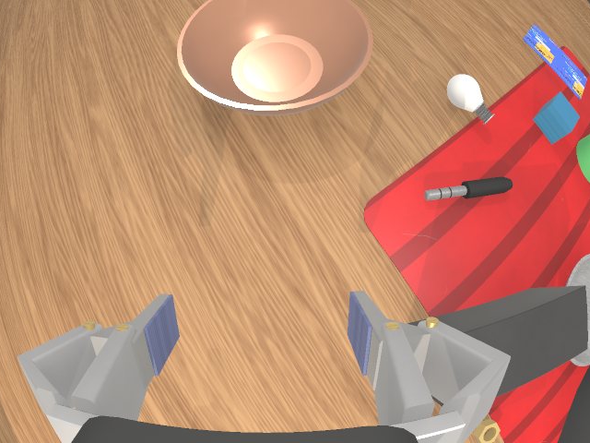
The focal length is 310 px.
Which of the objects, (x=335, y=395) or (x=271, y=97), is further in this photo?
(x=271, y=97)

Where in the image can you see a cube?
(557, 118)

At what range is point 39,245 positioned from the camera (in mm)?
176

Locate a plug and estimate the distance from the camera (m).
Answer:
[472, 188], 0.170 m

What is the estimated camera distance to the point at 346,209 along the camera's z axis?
0.590ft

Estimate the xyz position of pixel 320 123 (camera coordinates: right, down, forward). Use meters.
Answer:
(0.017, -0.063, 0.191)

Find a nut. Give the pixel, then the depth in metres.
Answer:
(489, 434), 0.146 metres

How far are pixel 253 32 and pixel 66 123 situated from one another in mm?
171

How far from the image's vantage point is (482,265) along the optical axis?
17.1cm

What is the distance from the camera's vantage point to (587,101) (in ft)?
0.66

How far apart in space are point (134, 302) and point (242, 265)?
0.07 meters

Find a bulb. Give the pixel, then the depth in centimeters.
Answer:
(467, 96), 17.3 centimeters

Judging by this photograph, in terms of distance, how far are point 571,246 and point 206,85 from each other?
0.29 m

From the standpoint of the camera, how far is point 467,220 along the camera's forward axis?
0.18m

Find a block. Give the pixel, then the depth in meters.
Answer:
[528,329], 0.112 meters

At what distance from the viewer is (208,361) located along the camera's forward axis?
16.3cm

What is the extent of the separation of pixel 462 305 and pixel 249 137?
171mm

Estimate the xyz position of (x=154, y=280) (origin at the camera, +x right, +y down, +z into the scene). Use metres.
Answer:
(-0.086, 0.036, 0.172)

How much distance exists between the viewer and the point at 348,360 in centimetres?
16.3

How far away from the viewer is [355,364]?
0.532 feet

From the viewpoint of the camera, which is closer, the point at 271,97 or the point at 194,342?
the point at 194,342

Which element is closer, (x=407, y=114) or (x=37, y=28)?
(x=407, y=114)
